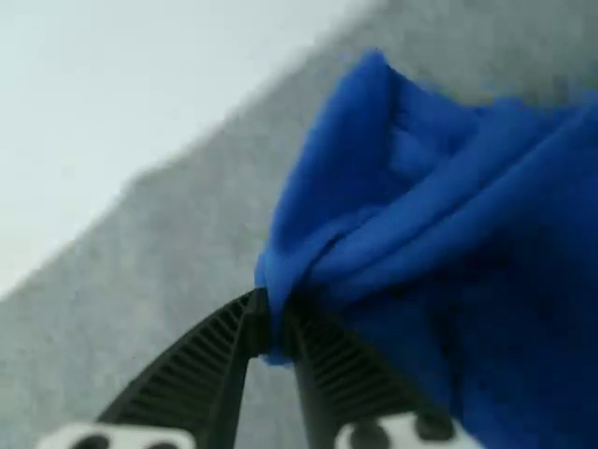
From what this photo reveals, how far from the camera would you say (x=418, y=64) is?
218 millimetres

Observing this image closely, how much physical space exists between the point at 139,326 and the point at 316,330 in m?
0.18

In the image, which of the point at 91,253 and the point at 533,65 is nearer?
the point at 533,65

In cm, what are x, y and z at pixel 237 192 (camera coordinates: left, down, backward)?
(3.6, -2.0, -25.4)

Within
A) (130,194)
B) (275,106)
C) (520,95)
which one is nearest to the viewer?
(520,95)

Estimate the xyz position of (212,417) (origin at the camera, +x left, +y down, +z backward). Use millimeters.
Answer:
(16, 36, -80)

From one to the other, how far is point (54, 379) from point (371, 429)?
11.39 inches

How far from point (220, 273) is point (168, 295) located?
40 mm

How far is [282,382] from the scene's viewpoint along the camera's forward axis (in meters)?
0.20

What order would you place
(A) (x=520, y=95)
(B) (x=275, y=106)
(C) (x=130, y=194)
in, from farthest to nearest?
(C) (x=130, y=194) → (B) (x=275, y=106) → (A) (x=520, y=95)

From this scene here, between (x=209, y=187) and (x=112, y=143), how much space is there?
85mm

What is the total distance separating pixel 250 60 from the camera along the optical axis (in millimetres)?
269

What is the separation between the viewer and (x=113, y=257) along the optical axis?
0.29m

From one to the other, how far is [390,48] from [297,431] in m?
0.20

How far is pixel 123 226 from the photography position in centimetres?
29.8

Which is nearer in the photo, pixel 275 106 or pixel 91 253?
pixel 275 106

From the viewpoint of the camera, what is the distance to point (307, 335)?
4.35 inches

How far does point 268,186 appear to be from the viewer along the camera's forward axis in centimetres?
24.3

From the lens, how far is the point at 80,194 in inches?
12.27

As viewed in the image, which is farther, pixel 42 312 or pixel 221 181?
pixel 42 312

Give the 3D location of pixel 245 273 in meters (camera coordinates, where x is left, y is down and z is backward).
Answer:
(0.029, 0.027, -0.233)

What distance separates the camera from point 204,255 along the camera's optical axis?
0.825 feet

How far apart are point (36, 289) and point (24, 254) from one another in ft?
0.10
